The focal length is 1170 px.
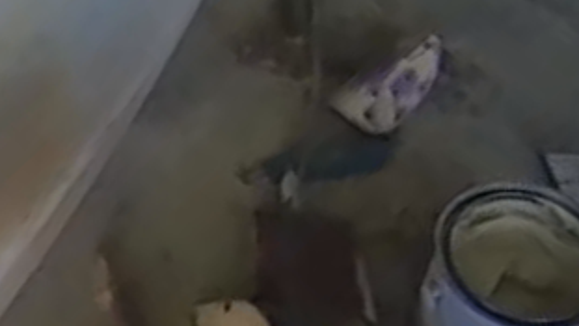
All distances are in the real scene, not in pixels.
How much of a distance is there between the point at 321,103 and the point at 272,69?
7.4 cm

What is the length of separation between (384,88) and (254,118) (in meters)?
0.135

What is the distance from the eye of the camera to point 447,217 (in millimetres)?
1010

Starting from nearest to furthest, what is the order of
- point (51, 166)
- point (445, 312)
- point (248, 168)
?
point (51, 166) < point (445, 312) < point (248, 168)

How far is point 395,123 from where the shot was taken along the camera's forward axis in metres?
1.210

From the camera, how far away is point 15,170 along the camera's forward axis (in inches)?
23.63

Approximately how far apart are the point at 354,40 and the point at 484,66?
0.493 feet

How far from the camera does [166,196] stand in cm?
113.4

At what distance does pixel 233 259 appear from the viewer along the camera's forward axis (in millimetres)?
1087

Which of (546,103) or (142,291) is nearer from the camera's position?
(142,291)

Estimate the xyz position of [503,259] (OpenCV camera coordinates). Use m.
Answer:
(0.190, 0.087, 1.070)

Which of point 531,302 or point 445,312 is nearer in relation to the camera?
point 445,312

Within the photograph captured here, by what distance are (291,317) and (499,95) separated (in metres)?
0.362

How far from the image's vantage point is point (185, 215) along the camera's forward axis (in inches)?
43.98

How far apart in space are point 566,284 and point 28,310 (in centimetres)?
48.2

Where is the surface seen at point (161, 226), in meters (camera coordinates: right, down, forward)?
(-0.121, 0.059, 1.096)

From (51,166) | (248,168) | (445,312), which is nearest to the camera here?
(51,166)

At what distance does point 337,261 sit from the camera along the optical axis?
1.114m

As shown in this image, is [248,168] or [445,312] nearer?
[445,312]

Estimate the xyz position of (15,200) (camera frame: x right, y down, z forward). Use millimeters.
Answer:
(-147, 20, 617)

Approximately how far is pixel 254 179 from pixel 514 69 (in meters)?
0.318

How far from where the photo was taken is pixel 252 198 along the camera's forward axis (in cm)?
116.4

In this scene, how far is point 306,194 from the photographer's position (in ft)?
3.756
